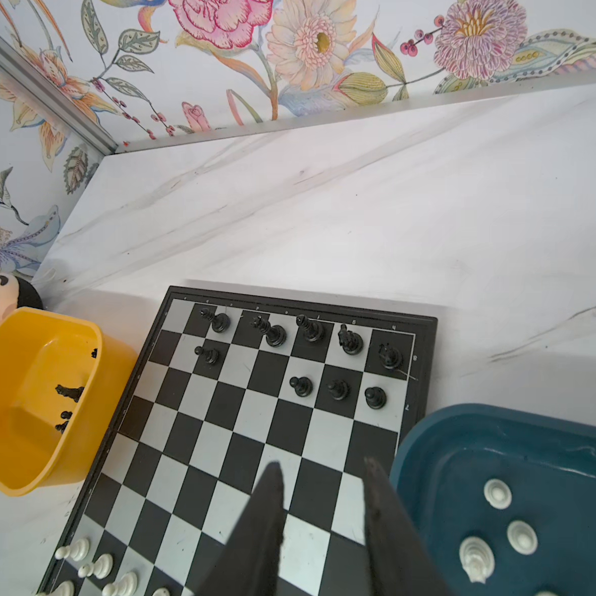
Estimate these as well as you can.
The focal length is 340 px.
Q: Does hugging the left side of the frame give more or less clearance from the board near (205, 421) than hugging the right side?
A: less
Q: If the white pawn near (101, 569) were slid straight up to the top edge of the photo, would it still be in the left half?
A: yes
